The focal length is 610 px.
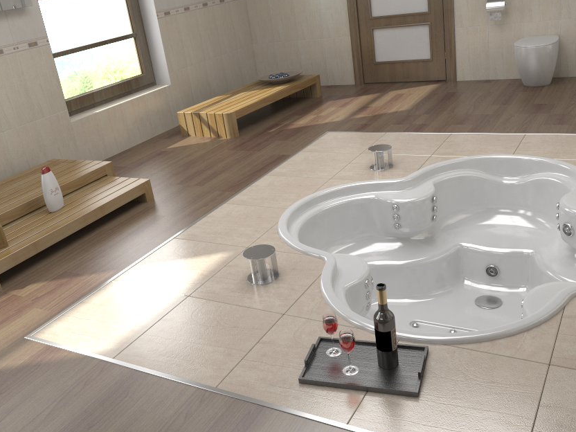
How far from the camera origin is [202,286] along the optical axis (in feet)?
9.30

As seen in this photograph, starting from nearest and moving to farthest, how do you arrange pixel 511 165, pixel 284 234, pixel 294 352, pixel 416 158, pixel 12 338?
pixel 294 352 < pixel 12 338 < pixel 284 234 < pixel 511 165 < pixel 416 158

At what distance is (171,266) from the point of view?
308 centimetres

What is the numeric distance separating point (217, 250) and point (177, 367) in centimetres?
98

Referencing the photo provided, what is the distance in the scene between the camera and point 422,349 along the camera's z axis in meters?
2.17

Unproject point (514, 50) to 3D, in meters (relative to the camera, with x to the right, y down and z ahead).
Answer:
(2.06, -1.51, 5.64)

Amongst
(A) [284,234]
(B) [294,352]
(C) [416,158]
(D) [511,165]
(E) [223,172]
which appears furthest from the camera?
(E) [223,172]

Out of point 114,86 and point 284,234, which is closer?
point 284,234

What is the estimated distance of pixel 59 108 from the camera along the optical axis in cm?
470

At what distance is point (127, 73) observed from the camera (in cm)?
555

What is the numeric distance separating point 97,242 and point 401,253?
179 cm

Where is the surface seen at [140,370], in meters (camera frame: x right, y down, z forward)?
(-0.55, 0.58, 2.29)

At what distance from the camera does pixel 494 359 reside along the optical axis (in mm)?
2089

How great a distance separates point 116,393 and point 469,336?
1.27 metres

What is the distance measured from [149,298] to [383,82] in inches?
171

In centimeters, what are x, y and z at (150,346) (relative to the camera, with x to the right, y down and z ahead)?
(-55, 52, 244)

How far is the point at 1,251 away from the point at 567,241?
9.76 feet

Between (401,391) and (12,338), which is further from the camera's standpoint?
(12,338)

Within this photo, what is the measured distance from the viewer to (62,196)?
12.2ft

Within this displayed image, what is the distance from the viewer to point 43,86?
15.0ft

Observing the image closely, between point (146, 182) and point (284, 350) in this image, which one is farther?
point (146, 182)

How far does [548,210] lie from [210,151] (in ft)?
8.30

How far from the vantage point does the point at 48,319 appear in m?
2.75
